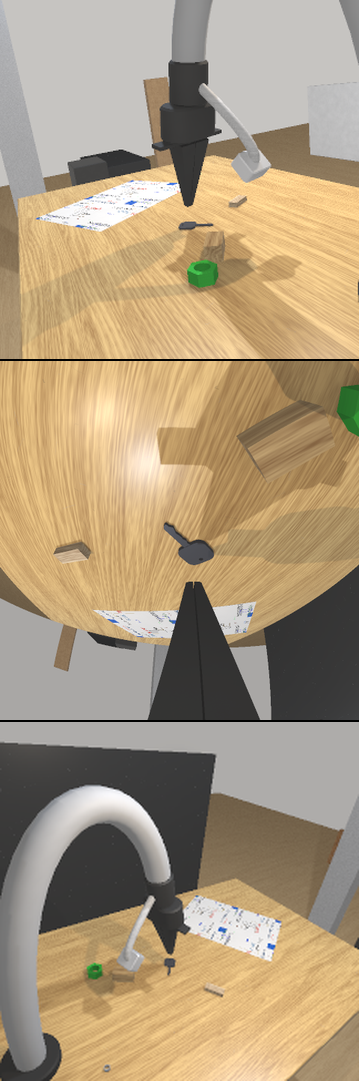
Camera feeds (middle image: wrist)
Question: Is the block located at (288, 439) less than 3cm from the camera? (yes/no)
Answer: no

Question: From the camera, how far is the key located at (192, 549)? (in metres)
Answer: 0.16m

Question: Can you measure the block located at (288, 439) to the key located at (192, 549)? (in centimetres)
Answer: 11cm

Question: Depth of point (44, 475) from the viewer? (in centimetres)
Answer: 11cm

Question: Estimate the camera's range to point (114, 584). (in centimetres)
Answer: 22cm

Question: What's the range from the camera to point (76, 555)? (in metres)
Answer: 0.16m

